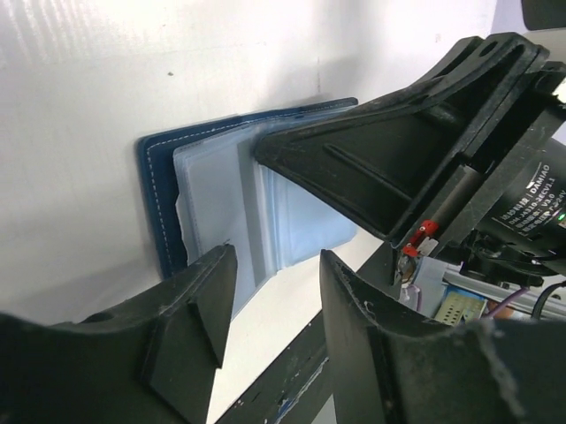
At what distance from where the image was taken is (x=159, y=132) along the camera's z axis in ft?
0.458

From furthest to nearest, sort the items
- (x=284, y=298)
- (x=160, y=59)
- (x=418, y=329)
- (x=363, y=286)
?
(x=284, y=298) > (x=160, y=59) > (x=363, y=286) > (x=418, y=329)

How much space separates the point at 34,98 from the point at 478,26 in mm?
573

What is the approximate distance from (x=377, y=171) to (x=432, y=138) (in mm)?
29

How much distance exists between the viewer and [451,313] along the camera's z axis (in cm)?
80.7

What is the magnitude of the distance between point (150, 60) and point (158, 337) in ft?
0.357

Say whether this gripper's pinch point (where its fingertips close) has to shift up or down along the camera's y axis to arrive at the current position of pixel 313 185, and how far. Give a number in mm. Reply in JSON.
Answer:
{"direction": "up", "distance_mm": 32}

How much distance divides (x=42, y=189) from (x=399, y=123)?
145 mm

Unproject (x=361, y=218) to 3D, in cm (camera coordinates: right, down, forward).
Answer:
(3.7, 0.2, 17.3)

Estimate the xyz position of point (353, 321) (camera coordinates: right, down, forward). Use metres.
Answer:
(0.014, 0.022, 0.071)

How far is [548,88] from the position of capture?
13.3 cm

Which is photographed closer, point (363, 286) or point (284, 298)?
point (363, 286)

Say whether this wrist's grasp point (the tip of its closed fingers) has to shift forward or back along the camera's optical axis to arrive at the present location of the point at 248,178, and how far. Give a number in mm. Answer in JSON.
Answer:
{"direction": "forward", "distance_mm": 32}

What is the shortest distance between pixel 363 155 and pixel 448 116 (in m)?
0.041

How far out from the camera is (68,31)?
106mm

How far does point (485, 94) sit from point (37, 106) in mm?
168

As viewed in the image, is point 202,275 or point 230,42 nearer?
point 202,275

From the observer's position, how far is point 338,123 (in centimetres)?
16.5

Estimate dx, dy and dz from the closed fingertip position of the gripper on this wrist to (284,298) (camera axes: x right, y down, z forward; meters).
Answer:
(0.003, 0.044, 0.101)

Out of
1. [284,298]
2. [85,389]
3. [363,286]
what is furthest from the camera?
[284,298]

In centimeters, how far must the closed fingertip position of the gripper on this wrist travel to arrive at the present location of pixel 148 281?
5.8

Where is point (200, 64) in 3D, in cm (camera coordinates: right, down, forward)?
(-3.7, -6.4, 14.6)

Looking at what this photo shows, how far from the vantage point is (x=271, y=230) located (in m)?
0.208

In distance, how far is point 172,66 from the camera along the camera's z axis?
137 mm

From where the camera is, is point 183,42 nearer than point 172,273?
Yes

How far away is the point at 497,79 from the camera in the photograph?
14.3cm

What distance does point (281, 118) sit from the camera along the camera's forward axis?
7.56 inches
